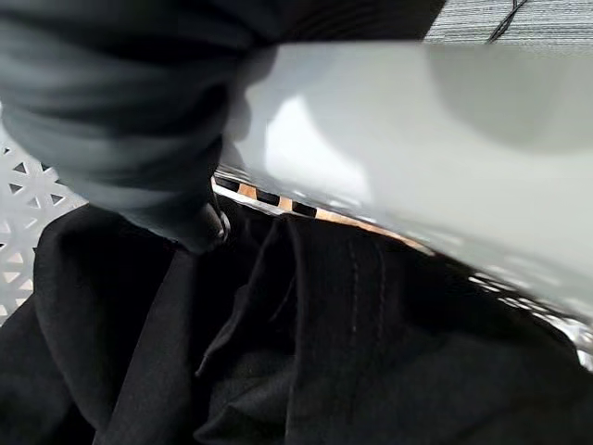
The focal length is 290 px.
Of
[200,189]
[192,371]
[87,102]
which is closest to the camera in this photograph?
[87,102]

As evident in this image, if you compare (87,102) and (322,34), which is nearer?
(87,102)

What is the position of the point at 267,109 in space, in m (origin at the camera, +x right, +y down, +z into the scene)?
(-0.003, -0.029, 0.066)

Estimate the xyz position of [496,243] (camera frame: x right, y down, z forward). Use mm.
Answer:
(49, 2, 67)

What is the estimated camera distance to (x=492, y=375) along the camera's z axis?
7.8cm

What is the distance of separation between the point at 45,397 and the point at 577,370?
152mm

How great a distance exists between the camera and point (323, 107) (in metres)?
0.060

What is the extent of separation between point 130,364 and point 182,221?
0.169 feet

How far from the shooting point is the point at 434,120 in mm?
52

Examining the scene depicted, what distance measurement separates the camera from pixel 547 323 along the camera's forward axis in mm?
83

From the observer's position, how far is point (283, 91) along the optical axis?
64mm

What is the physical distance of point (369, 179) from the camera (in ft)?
0.205

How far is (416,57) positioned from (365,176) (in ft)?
0.073

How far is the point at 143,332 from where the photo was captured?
0.095 m

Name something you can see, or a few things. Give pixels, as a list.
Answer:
- black garment [324, 343]

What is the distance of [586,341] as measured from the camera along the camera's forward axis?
0.079 meters

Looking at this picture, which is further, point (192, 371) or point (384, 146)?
point (192, 371)

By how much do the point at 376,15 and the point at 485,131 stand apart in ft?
0.132
